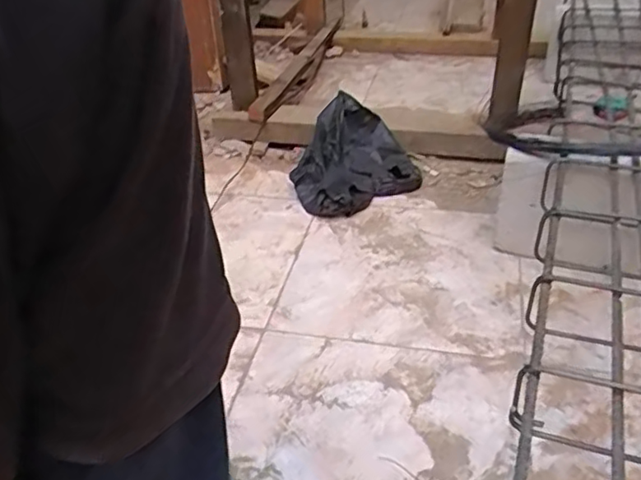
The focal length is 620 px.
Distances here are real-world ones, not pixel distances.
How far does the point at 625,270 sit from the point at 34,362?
0.883 m

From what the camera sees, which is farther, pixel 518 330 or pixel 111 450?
pixel 518 330

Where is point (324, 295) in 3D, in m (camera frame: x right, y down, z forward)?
(0.007, 0.096, 1.069)

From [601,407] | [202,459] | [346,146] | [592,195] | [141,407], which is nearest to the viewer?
[141,407]

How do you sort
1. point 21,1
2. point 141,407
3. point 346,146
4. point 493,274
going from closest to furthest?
point 21,1 → point 141,407 → point 493,274 → point 346,146

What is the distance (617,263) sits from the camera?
899 mm

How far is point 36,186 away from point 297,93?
174.7 centimetres

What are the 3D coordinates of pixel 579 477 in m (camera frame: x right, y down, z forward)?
(0.316, 0.290, 0.755)

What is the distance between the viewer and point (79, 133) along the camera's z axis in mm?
184

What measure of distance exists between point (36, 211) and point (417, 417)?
2.391 ft

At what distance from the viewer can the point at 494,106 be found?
1.436m

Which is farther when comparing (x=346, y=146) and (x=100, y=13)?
(x=346, y=146)

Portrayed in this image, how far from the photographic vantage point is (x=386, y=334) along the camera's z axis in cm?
98.2

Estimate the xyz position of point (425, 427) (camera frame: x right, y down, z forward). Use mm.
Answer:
(140, 249, 819)

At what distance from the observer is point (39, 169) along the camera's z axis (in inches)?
7.11

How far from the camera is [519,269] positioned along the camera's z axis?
108.3 centimetres

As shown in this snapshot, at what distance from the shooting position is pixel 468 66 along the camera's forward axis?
6.376 feet

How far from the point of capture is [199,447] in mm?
292

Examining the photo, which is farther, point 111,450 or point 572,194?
point 572,194

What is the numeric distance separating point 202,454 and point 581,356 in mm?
814

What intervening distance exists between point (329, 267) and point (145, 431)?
2.945 feet

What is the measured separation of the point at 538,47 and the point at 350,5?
1024 mm

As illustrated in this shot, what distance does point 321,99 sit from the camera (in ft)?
6.060
